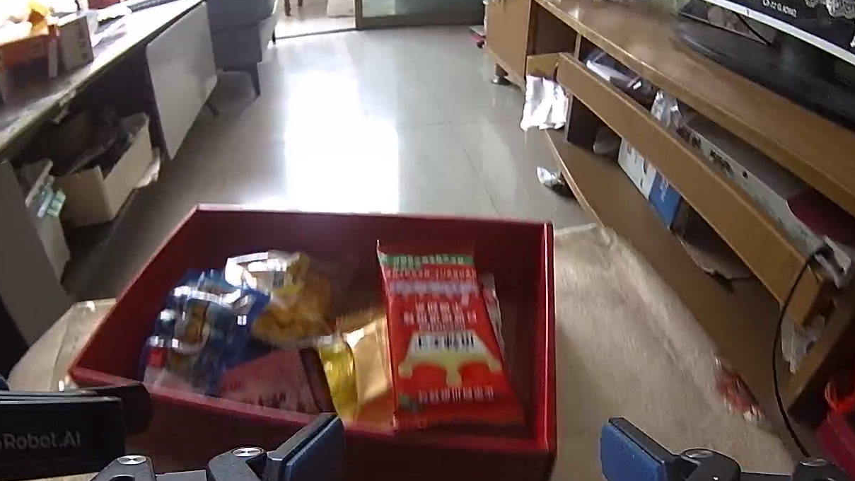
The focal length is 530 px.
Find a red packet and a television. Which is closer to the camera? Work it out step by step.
Red packet: pixel (448, 337), depth ≈ 27.3 cm
Television: pixel (798, 25), depth ≈ 56.7 cm
Compare the depths: 27.3 < 56.7
Answer: red packet
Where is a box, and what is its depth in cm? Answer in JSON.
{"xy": [448, 471], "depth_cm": 24.2}
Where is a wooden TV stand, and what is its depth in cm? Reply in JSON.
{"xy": [727, 119], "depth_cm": 46.9}
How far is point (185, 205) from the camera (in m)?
1.022
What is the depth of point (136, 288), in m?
0.304
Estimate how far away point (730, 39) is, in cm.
77.0
